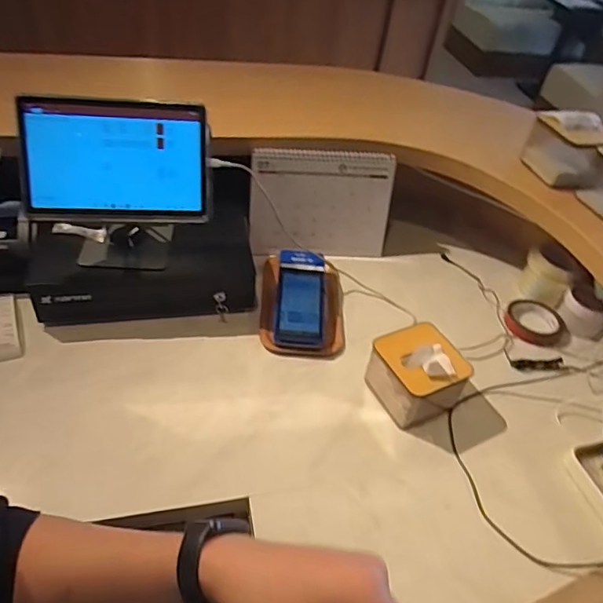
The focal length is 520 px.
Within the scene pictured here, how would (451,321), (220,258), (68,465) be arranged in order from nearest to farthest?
(68,465) < (220,258) < (451,321)

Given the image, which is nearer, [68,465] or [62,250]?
[68,465]

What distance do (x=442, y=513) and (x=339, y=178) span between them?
58.1 cm

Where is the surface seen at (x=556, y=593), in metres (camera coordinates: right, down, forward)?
(0.290, 0.333, 0.591)

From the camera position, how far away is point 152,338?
2.687ft

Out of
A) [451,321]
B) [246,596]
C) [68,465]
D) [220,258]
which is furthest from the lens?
[451,321]

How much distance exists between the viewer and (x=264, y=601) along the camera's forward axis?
287mm

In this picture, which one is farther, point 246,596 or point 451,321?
point 451,321

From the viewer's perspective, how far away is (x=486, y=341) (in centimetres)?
88.2

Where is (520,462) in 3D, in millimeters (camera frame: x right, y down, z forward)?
(306, 225, 723)

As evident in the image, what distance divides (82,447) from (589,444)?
702 millimetres

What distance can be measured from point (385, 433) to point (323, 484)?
0.412 ft

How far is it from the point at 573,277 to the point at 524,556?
498mm

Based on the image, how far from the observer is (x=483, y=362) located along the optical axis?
2.801 ft

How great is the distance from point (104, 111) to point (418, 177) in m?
0.571

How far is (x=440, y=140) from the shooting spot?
1242 millimetres

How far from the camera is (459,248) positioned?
1073 millimetres

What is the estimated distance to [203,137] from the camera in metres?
0.723

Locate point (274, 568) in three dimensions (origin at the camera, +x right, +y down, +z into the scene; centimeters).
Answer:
(-1.5, 15.3, 29.6)

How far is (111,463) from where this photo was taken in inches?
26.36

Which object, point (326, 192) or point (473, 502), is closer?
point (473, 502)

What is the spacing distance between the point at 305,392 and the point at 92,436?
30.1 centimetres

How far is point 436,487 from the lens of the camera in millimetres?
689
